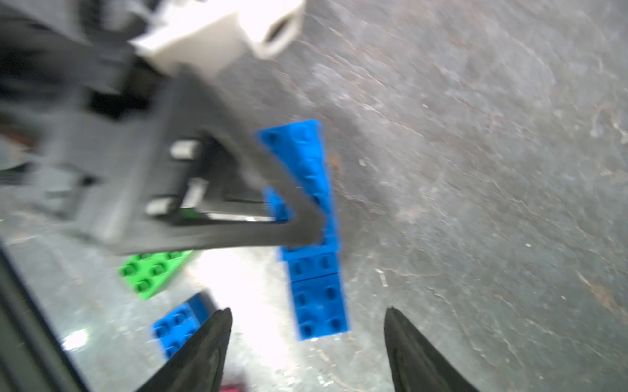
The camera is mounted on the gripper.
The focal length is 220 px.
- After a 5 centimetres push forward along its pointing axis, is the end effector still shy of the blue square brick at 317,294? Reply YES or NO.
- NO.
